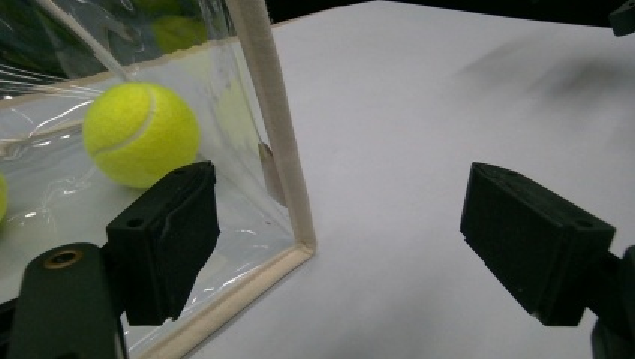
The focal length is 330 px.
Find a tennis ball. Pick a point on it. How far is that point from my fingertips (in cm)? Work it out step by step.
Where the fingertips would meet: at (346, 185), depth ≈ 11.2 cm
Tennis ball: at (141, 132), depth ≈ 18.3 cm
Forward = object depth - fingertip depth = 18.3 - 11.2 = 7.1 cm
Right of the fingertips ≈ -10.9 cm
Down from the fingertips ≈ -2.9 cm
Total distance = sqrt(forward^2 + right^2 + down^2) = sqrt(7.1^2 + (-10.9)^2 + (-2.9)^2) = 13.3 cm
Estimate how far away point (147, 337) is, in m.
0.14
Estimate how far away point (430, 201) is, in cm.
20.3
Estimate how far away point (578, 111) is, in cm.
28.4
